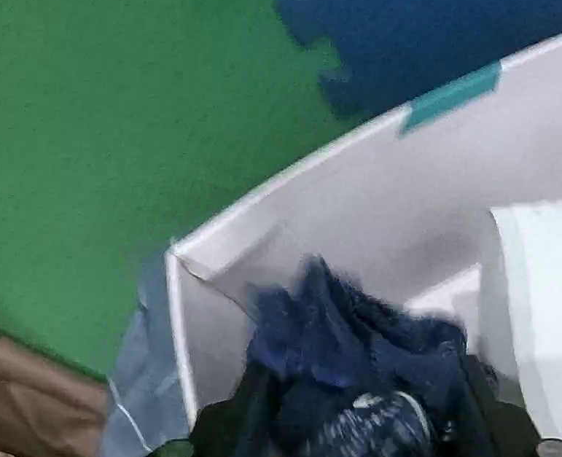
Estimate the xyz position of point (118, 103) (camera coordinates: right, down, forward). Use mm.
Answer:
(-124, -93, 315)

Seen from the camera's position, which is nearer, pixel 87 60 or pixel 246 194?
pixel 87 60

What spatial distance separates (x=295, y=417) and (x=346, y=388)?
0.014 metres

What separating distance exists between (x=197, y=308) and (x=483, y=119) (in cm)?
11.4

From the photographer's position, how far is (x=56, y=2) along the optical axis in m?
0.243

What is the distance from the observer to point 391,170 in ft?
0.480

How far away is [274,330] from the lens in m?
0.112

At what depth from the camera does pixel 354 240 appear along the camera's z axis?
16.6 cm

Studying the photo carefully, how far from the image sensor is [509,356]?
0.392 feet

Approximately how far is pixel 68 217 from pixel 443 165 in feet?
1.148

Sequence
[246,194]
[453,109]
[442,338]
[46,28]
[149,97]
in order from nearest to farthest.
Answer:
[442,338]
[453,109]
[46,28]
[149,97]
[246,194]

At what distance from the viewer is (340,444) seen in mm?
92

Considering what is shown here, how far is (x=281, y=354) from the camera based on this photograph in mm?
107

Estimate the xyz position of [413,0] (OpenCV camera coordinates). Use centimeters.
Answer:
(8.5, -16.0, 27.4)

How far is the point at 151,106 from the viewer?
321 millimetres

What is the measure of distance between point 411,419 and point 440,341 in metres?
0.023

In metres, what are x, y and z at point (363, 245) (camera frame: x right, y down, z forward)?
(0.031, 0.007, 0.169)

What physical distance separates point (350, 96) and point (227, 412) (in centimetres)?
29.2

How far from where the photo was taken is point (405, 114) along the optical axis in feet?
0.439

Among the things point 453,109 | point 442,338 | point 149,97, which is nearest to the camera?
point 442,338

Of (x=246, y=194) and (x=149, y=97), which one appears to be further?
(x=246, y=194)

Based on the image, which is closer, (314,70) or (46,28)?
(46,28)

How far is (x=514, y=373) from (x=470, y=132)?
3.17 inches
